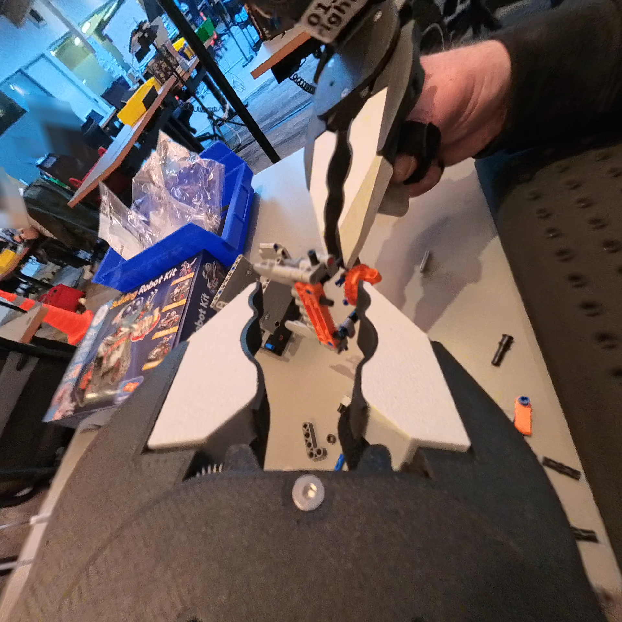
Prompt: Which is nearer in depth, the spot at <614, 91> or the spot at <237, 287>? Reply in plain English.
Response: The nearer to the camera, of the spot at <614, 91> and the spot at <237, 287>, is the spot at <614, 91>.

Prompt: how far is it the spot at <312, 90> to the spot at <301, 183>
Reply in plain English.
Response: The real-world distance between the spot at <312, 90> and the spot at <301, 183> is approximately 1848mm.

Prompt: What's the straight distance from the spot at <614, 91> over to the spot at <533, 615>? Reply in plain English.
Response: Straight-line distance, the spot at <614, 91> to the spot at <533, 615>: 286mm.

